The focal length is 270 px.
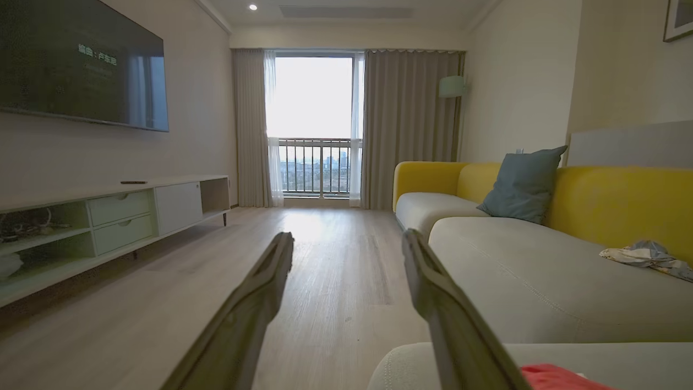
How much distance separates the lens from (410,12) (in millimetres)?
2875

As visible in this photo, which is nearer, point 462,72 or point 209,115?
point 209,115

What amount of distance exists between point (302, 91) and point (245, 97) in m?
0.692

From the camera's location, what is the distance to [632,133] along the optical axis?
1199 millimetres

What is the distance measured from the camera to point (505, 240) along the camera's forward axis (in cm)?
105.2

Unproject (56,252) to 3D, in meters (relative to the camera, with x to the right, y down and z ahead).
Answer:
(-1.351, 0.269, 1.218)

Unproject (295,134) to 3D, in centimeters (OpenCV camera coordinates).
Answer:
(-65.3, -76.9, 349.6)

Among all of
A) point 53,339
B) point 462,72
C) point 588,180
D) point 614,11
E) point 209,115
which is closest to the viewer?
point 53,339

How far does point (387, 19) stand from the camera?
3.024m

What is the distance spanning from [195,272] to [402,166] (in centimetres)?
195.5

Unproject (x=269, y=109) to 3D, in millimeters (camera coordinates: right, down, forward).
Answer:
(-926, -1037, 3306)

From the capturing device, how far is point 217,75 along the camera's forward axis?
112.35 inches

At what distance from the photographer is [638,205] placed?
931mm

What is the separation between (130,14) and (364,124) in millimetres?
2350

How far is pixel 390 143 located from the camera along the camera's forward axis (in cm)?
340.6

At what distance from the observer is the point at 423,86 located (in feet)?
10.791

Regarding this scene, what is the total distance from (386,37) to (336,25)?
0.598 m

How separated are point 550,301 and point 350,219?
7.445 ft

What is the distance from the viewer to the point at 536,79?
1.945 metres

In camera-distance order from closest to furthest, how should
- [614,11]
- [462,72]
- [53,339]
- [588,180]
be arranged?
[53,339] → [588,180] → [614,11] → [462,72]

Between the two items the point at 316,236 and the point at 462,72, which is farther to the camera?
the point at 462,72

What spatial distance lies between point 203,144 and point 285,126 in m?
1.100

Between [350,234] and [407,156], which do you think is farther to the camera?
[407,156]
